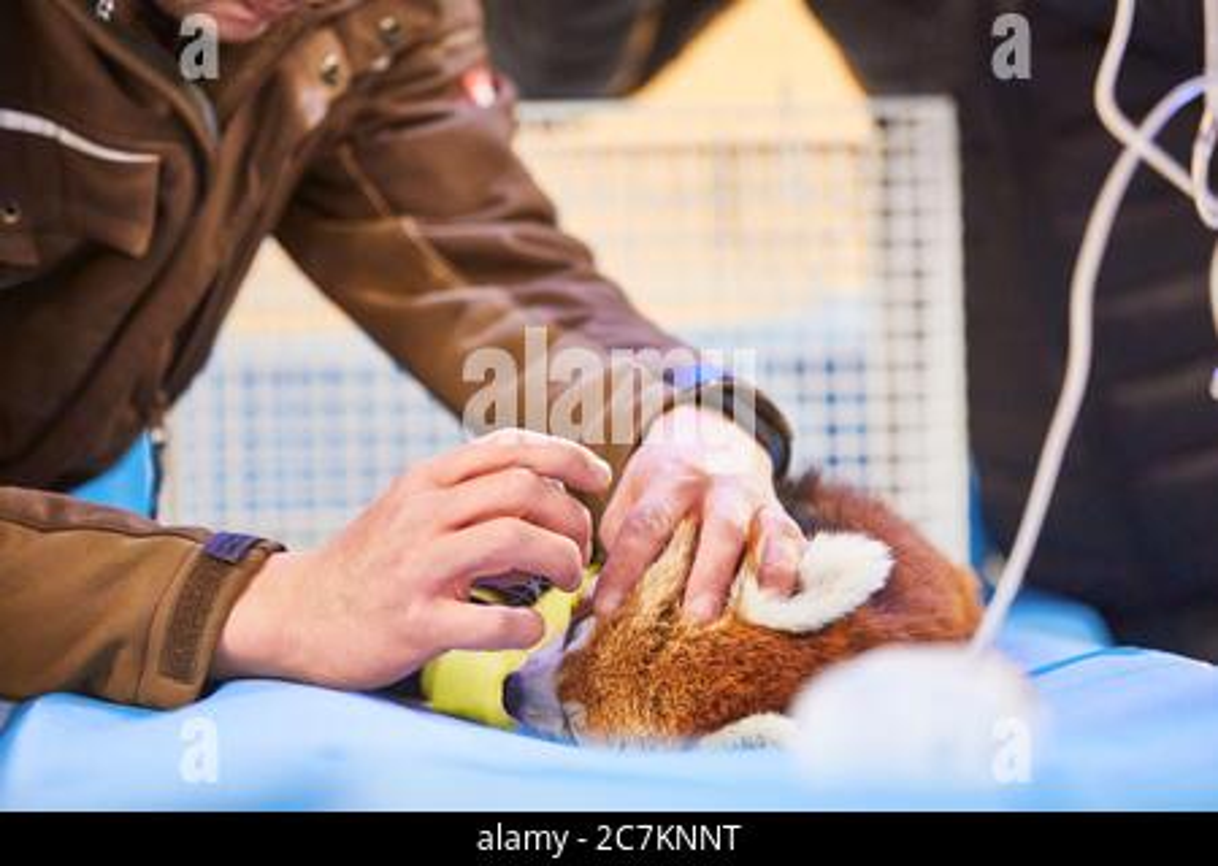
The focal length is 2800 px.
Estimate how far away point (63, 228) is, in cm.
121.5
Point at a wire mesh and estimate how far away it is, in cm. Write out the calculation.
Position in the image: (699, 266)
Edge pixels: (174, 423), (959, 239)
Span in pixels = √((959 - 174)² + (423 - 239)²) = 806 px
True span ≈ 42.4 cm
Depth = focal length · true span / span in pixels = 2800 · 42.4 / 806 = 147.3 cm
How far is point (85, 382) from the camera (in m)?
1.285
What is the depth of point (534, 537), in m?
1.090
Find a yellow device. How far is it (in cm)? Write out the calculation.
Position in the image: (493, 669)
Edge pixels: (437, 710), (594, 569)
Span in pixels = √((594 - 437)² + (710 - 569)²) = 211 px
True span ≈ 8.5 cm
Depth = focal length · true span / span in pixels = 2800 · 8.5 / 211 = 112.8 cm
